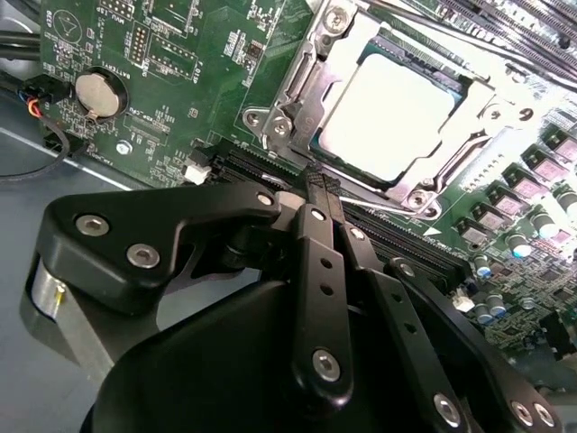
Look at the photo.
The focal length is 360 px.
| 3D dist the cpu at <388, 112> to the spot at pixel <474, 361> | 0.091 meters |
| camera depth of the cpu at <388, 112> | 0.138 meters |
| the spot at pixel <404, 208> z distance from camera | 0.169 meters |
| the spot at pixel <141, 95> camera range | 0.159 meters |
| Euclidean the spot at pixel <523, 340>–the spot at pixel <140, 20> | 0.261 meters |
